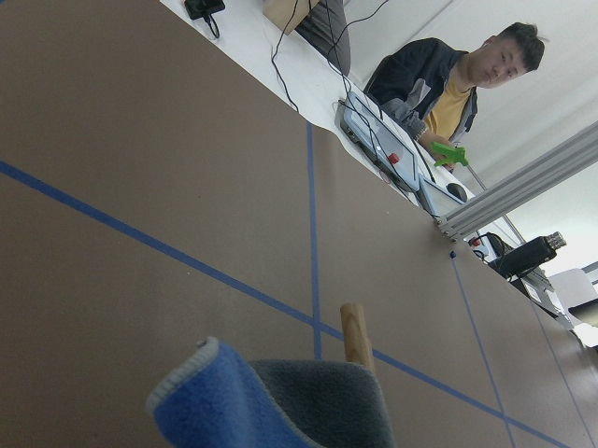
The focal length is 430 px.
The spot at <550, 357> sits 100 cm from the camera.
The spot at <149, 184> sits 41 cm from the camera.
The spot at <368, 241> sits 66 cm from the camera.
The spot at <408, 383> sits 53 cm from the camera.
